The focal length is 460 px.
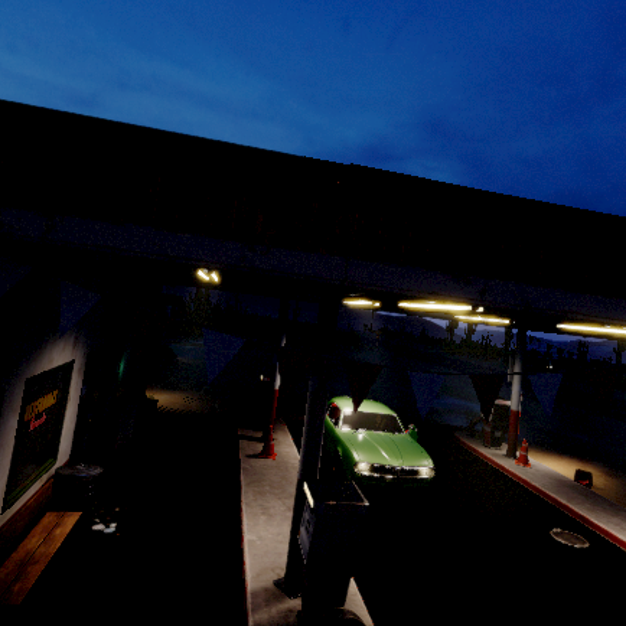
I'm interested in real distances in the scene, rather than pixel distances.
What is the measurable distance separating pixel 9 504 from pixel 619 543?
10462mm

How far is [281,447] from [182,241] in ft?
33.2

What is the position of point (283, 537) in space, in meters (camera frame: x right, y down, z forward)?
(-0.46, 3.50, 7.72)

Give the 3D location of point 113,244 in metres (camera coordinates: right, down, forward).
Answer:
(-1.22, -0.43, 2.82)

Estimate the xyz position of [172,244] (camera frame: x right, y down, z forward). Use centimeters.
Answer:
(-88, -44, 288)

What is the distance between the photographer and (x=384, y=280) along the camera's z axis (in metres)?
3.13

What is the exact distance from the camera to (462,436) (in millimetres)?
15958

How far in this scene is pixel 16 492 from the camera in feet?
20.4

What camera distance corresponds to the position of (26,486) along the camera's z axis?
6494 millimetres

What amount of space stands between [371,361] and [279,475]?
3273 cm

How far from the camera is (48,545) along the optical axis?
20.3ft

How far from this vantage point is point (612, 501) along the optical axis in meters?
11.4

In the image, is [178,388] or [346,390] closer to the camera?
[178,388]

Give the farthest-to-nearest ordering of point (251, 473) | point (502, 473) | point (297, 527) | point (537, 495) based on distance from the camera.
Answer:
point (502, 473)
point (537, 495)
point (251, 473)
point (297, 527)

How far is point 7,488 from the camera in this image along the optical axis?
582 centimetres

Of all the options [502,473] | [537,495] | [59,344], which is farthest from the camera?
[502,473]

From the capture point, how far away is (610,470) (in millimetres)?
14312

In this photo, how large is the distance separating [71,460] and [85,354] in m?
2.11

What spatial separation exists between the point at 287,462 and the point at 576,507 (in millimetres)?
6519

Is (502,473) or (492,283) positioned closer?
(492,283)

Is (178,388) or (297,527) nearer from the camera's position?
(297,527)

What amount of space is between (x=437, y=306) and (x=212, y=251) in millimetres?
5340

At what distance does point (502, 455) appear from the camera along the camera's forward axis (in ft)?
46.6
